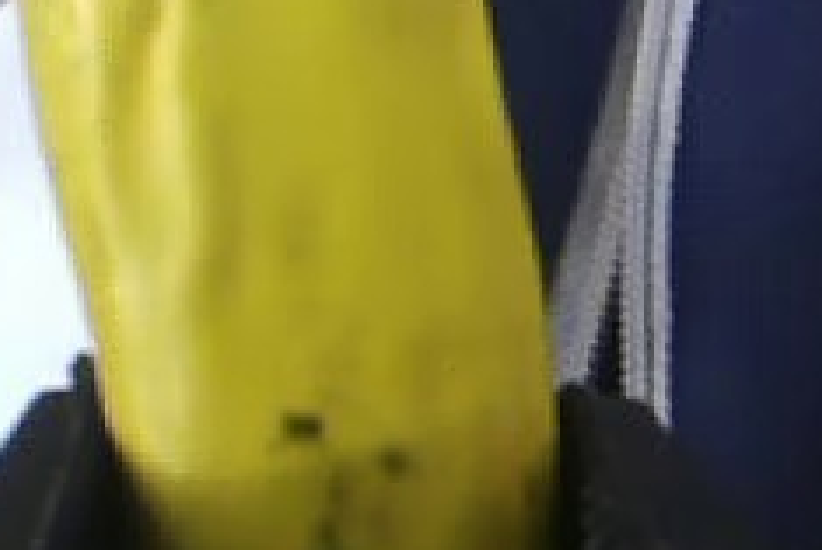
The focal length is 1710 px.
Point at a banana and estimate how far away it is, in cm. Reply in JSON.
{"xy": [278, 134], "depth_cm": 10.0}
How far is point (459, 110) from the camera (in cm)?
10.4
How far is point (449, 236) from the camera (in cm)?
10.2
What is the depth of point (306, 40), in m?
0.101
